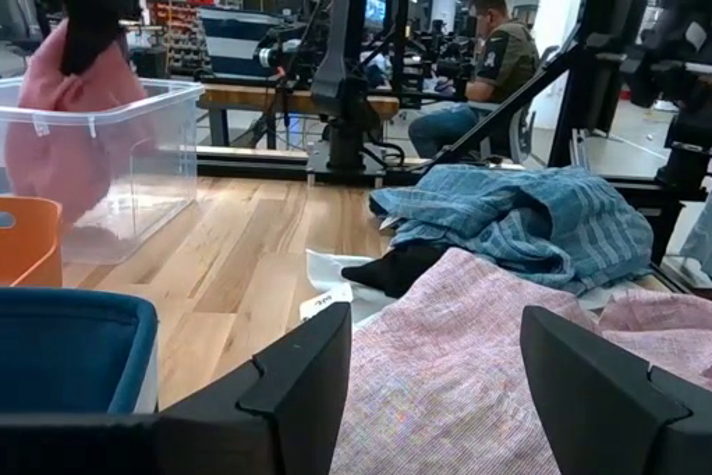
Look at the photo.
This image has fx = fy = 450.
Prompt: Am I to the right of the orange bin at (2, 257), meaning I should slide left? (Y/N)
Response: Y

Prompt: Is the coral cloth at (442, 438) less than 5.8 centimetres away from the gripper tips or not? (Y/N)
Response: N

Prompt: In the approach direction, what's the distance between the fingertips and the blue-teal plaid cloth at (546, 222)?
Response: about 34.6 centimetres

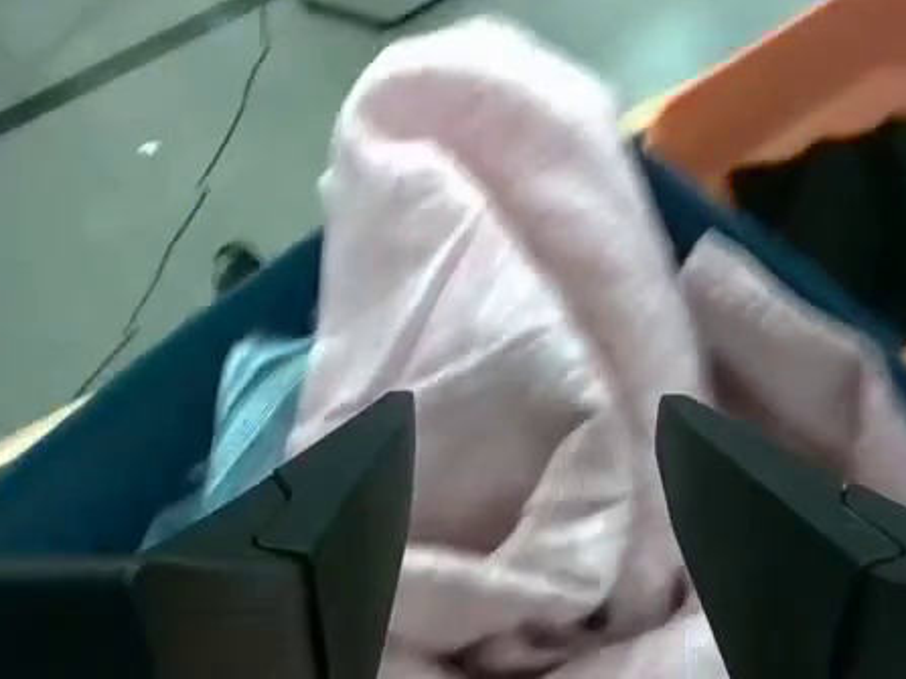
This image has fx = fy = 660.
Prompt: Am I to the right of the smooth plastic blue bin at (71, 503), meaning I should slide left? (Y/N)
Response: Y

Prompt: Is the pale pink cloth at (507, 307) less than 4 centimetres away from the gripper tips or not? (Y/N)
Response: N

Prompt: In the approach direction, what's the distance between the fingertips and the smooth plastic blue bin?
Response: about 8.9 centimetres

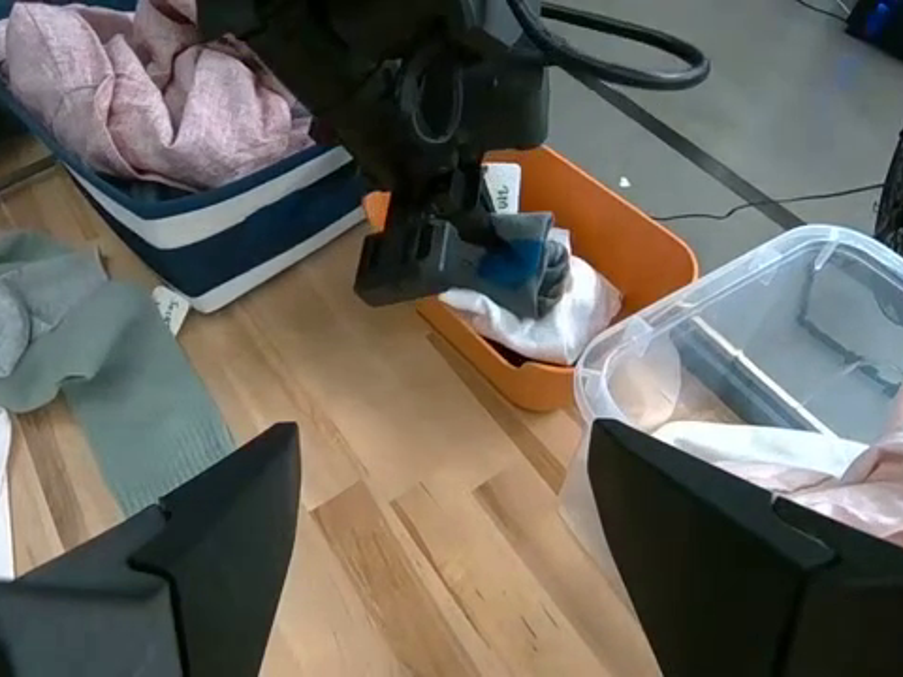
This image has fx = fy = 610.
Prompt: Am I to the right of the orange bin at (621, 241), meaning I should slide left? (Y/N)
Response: N

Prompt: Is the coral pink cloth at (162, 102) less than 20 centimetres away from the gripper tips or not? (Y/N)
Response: N

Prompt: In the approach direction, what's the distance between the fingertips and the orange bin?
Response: about 32.8 centimetres

